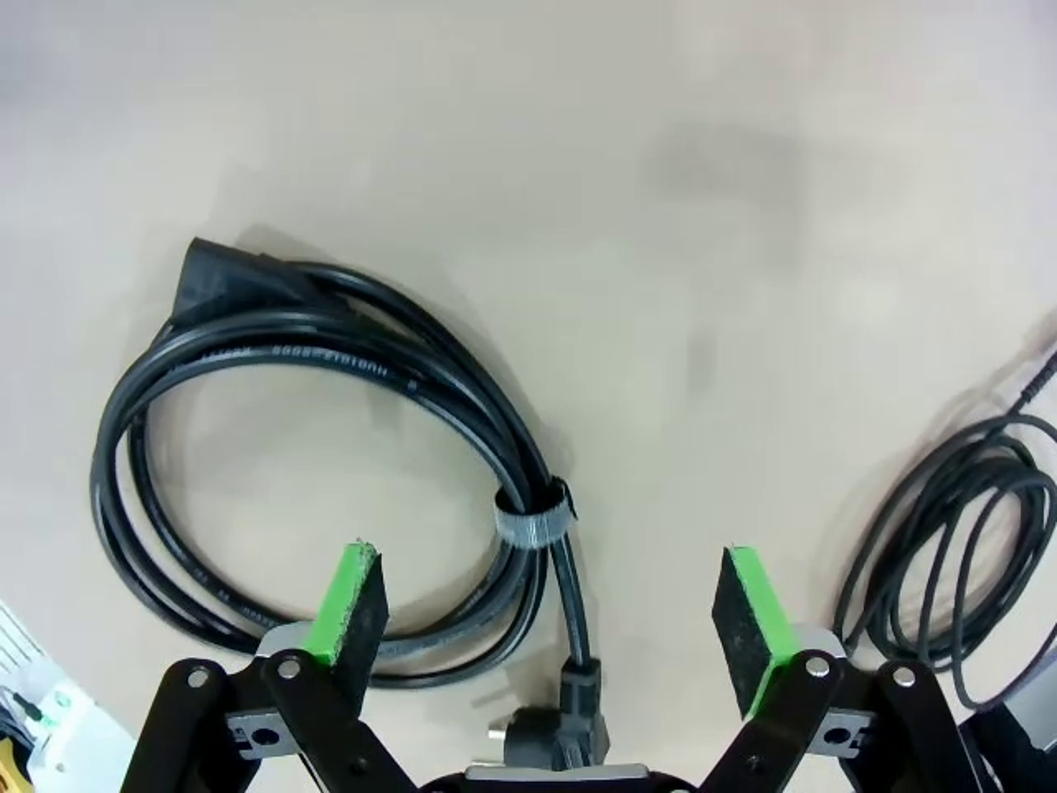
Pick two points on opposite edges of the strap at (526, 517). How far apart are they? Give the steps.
Real size ≈ 2.3 cm
Endpoints: (495, 522), (573, 510)
Size in the image = √((573 − 495)² + (522 − 510)²) = 79 px
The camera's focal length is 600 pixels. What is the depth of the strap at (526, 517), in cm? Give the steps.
Distance from the camera = focal length × real size / size in the image = 600 × 2.3 / 79 = 17.5 cm
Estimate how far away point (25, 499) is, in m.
0.17
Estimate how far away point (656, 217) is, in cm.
15.6
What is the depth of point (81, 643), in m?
0.20
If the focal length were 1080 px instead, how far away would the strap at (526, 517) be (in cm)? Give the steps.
Distance from the camera = focal length × real size / size in the image = 1080 × 2.3 / 79 = 31.4 cm
